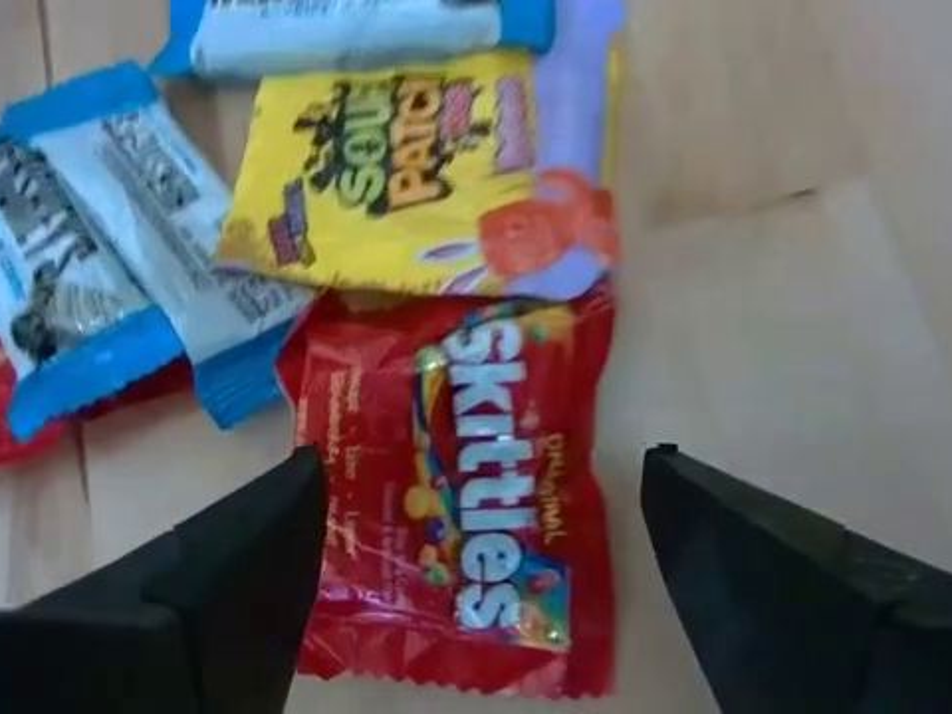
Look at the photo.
Q1. quick check: the blue-and-white packet at column 88, row 237 left or right of the tool tip
A1. Should be left.

Q2. Where do I need to move, side to side and up and down, to be pointing at the yellow Sour Patch packet at column 383, row 169?
A2. It needs 2.0 cm to the left and 4.8 cm up.

Q3. How far forward is the blue-and-white packet at column 88, row 237, measured from the fingertips along where the gripper points?
A3. Roughly 3.8 cm.

Q4. Can you tell how far the yellow Sour Patch packet at column 383, row 169 is from the camera?
A4. Looks like 13.4 cm.

